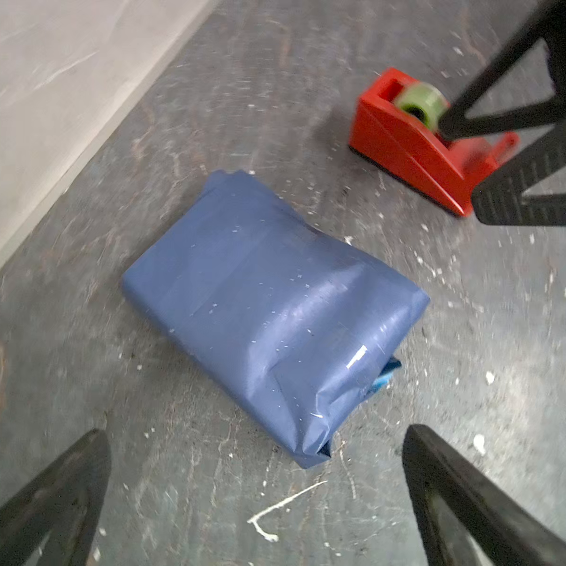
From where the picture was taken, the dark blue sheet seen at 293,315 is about 23.0 cm away.
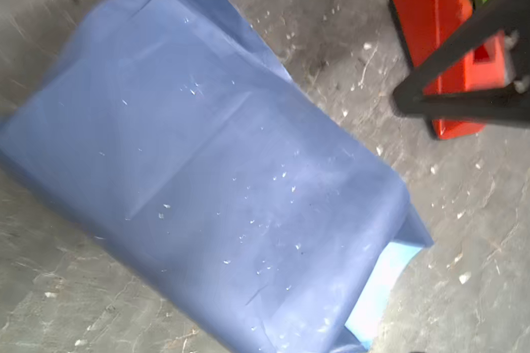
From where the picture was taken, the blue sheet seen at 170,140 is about 18.0 cm away.
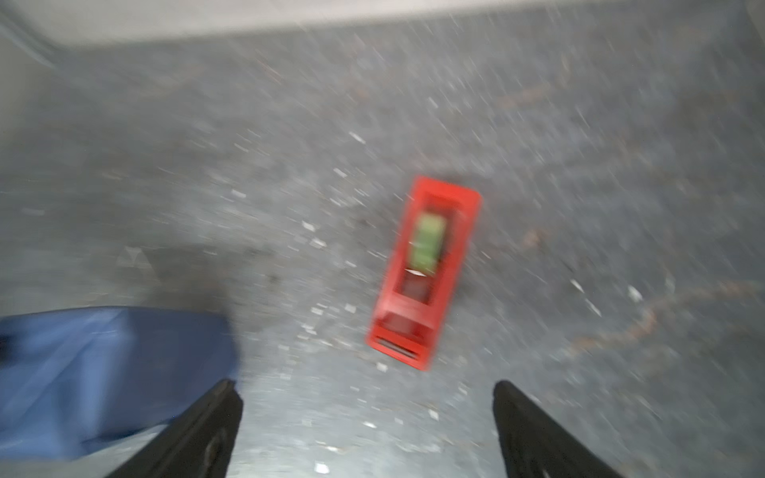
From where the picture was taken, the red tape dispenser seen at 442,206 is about 24.8 cm away.
